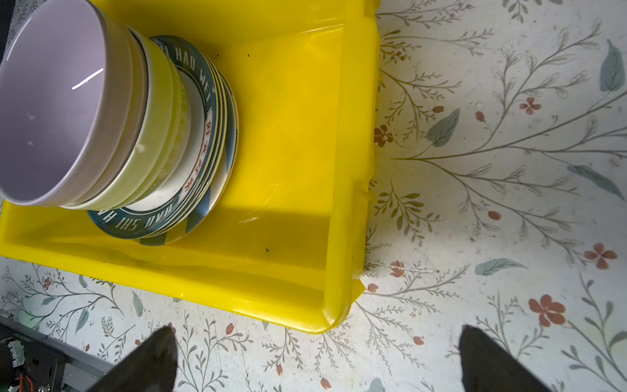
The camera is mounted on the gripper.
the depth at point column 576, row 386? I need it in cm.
19 centimeters
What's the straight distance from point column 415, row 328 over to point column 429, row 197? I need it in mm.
94 millimeters
